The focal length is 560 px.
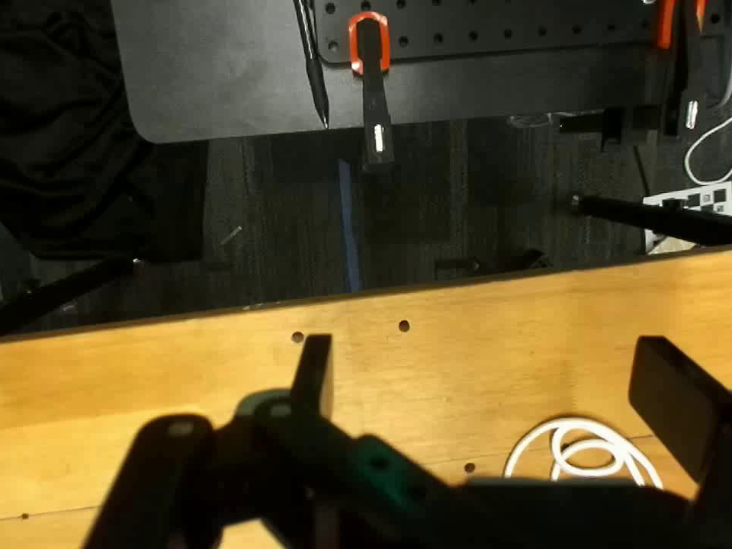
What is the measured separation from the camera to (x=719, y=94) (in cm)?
49.4

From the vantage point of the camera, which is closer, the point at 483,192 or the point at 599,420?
the point at 599,420

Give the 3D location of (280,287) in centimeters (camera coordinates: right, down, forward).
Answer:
(-21.3, 3.2, 140.8)

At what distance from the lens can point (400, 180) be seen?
1.346 meters

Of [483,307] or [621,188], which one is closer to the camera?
[483,307]

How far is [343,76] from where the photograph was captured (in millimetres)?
504

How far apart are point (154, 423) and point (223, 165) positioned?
4.244ft

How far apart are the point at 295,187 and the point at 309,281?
9.32 inches

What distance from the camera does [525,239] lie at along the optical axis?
4.515 feet

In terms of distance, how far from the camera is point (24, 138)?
4.329 feet

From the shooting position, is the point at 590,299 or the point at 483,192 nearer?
the point at 590,299

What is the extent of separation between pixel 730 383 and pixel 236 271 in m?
1.142

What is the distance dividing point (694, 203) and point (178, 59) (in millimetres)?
1287

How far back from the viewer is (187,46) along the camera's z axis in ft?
1.644

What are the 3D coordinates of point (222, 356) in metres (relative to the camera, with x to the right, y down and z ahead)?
(-0.111, 0.064, 0.436)

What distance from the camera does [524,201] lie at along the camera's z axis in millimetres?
1356

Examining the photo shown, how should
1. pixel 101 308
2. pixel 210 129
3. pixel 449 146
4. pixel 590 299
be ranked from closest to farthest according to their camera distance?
1. pixel 590 299
2. pixel 210 129
3. pixel 449 146
4. pixel 101 308

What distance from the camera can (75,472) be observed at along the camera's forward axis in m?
0.455

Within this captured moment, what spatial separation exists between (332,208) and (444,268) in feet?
1.031

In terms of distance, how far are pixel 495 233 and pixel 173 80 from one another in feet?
3.274

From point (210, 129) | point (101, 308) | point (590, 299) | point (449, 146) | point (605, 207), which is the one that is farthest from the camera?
point (101, 308)

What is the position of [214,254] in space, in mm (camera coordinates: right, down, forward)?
(-371, -50, 1383)

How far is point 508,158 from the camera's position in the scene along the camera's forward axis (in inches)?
52.54
